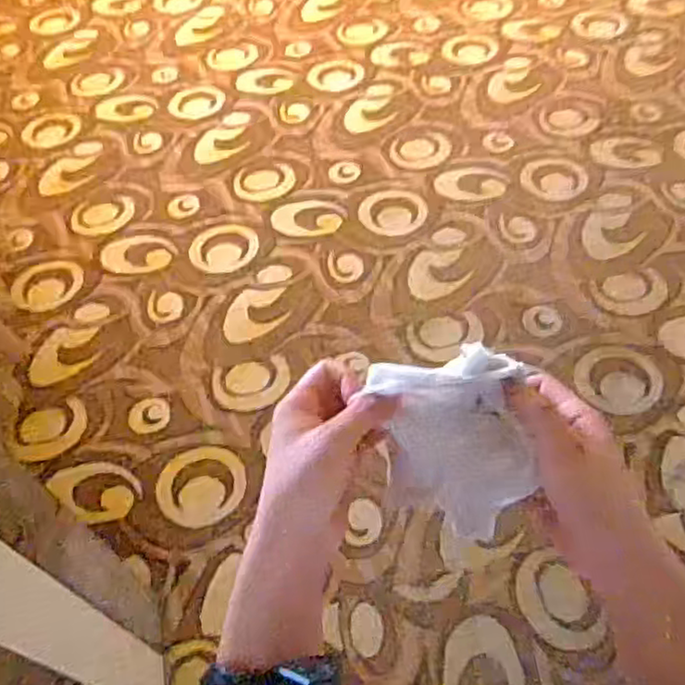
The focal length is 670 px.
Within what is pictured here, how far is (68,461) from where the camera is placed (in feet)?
5.527

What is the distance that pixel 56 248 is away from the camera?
2.153 m

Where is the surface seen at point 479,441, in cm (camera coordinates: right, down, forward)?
(8.1, 5.8, 39.6)

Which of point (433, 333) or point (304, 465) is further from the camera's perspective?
point (433, 333)

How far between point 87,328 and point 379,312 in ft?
2.781

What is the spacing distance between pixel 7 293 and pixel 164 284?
467mm

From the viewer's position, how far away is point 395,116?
248.5cm

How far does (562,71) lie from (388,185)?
95.0cm

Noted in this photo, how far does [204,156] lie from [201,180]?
129 millimetres

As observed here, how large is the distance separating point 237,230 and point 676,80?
5.638ft

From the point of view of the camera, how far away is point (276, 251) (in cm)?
209.7

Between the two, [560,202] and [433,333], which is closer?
[433,333]

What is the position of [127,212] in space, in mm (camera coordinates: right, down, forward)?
(-719, -434, 2233)

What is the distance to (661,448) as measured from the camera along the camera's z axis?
169.8cm

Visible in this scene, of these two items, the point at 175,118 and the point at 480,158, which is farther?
the point at 175,118

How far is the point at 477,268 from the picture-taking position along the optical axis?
6.558ft

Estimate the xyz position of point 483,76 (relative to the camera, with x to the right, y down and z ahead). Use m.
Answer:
(0.545, -1.027, 2.580)

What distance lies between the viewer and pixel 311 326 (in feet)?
6.198

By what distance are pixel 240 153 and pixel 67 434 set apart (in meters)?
1.165

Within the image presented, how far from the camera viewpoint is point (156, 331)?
1.939 meters

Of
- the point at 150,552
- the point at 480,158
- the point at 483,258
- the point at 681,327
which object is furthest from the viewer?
the point at 480,158

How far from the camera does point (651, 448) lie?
173.0cm

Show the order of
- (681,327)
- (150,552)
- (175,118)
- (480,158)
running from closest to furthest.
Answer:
(150,552)
(681,327)
(480,158)
(175,118)
